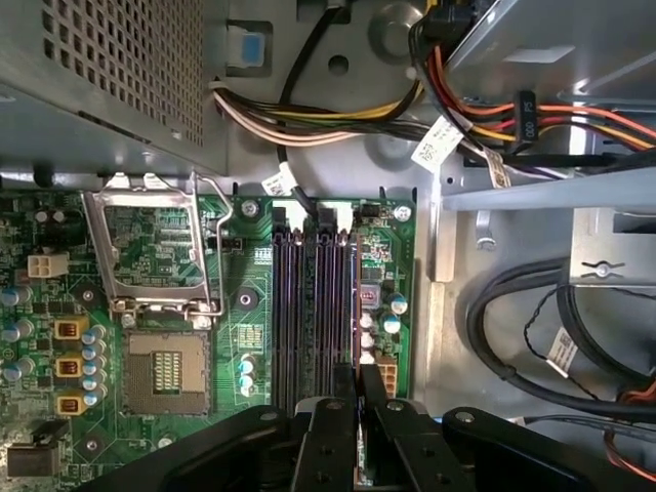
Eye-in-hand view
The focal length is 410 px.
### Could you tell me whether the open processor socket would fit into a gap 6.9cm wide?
Yep.

